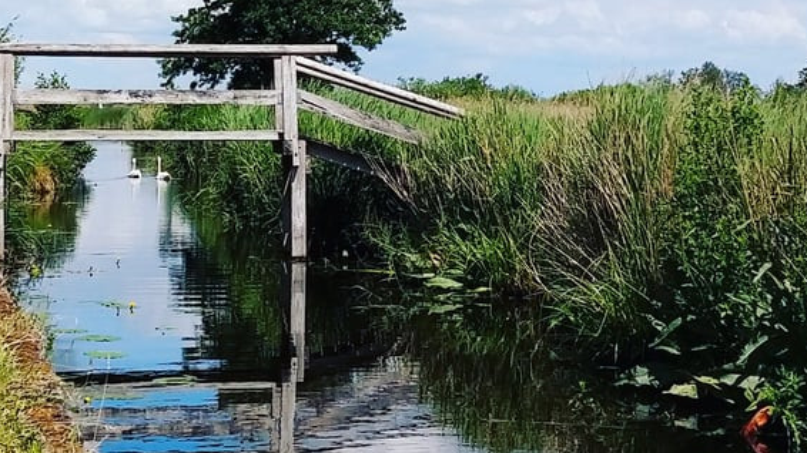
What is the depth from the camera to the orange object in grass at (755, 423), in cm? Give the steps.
Opposite edges: (771, 406), (745, 437)
True span across the line of sight ≈ 25.9 cm
Apparent span = √((771 - 745)² + (437 - 406)²) = 40 px
Focal length ≈ 1520 px
Distance = focal length · true span / apparent span = 1520 · 25.9 / 40 = 984.2 cm
